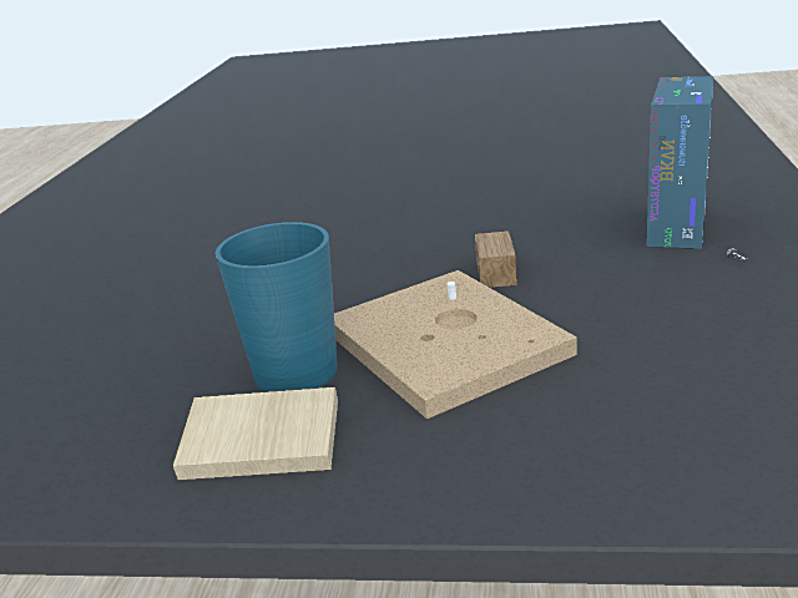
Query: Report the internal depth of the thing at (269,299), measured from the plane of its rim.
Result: 0.11 m
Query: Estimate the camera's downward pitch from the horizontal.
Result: 26°
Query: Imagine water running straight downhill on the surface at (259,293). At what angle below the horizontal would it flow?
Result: 86°
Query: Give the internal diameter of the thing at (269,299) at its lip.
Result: 0.08 m
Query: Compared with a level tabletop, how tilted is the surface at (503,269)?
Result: 90°
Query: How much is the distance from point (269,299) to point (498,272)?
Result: 0.26 m
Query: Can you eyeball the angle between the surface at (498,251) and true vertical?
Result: 88°
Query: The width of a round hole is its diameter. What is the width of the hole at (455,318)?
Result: 0.04 m
